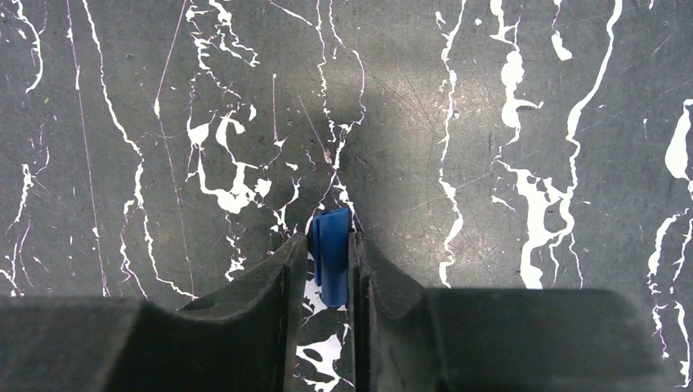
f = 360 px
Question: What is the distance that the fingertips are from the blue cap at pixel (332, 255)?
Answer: The fingertips are 0.7 centimetres from the blue cap at pixel (332, 255).

